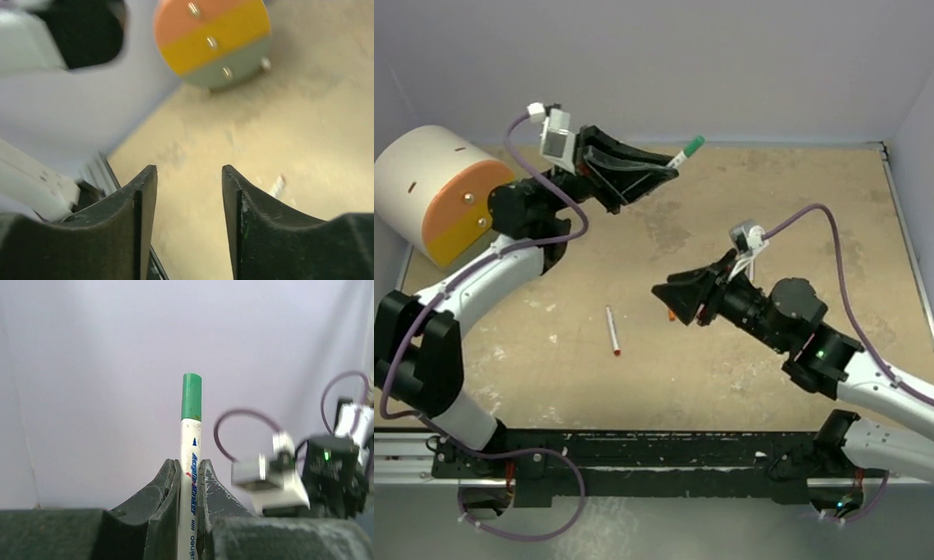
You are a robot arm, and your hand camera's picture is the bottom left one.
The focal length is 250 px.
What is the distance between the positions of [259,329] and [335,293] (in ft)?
0.719

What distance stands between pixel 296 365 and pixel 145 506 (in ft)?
2.368

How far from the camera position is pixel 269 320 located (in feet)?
2.196

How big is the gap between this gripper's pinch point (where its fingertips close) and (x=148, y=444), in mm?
636

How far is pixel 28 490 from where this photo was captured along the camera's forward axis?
2.626 feet

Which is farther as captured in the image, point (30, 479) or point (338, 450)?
point (30, 479)

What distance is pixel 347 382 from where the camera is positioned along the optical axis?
717 millimetres

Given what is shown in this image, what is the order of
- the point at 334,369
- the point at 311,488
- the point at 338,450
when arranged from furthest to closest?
the point at 334,369 > the point at 311,488 > the point at 338,450

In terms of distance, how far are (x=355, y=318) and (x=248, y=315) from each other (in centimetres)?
29.6

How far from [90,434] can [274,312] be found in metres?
0.632

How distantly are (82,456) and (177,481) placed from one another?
75.9 centimetres

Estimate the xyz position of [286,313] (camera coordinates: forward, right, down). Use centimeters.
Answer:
(66.4, 26.9, -28.9)

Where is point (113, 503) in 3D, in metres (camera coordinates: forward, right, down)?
(0.833, -0.238, 0.272)

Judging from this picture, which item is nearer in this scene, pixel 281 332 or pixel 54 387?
pixel 281 332

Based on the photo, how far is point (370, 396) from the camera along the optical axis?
2.343 feet

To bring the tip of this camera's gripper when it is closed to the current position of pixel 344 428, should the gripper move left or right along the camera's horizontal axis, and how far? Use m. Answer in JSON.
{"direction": "right", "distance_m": 0.289}

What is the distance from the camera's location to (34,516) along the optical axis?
36 mm

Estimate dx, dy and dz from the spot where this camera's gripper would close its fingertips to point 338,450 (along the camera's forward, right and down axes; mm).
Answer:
(113, 161, 9)

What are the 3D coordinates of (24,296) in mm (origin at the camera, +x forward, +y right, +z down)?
(673, -417, -317)

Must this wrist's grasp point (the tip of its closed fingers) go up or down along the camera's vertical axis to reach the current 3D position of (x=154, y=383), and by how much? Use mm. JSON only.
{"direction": "up", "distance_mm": 128}

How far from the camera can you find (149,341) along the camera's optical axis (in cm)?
68.9

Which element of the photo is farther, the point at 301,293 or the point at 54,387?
the point at 54,387

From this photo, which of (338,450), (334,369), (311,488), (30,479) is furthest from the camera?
(30,479)

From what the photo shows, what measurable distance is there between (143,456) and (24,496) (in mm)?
371

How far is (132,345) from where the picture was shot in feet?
2.275

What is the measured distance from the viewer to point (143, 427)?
2.482ft

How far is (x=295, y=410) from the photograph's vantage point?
0.734 metres
